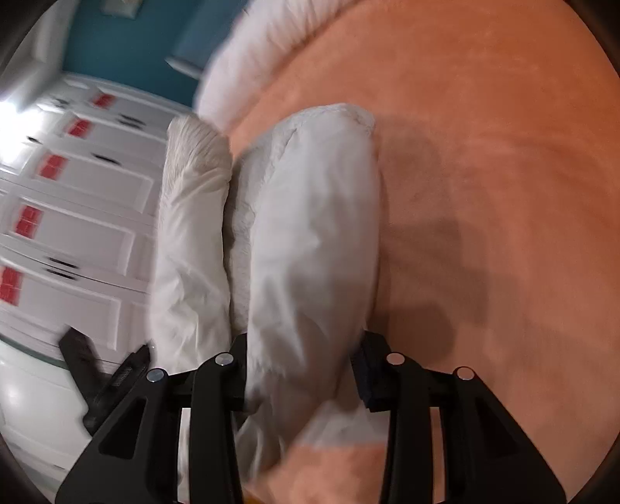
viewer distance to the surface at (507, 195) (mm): 109
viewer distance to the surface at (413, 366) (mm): 74
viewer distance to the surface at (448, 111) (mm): 153
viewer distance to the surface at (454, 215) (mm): 135
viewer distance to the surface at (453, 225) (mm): 134
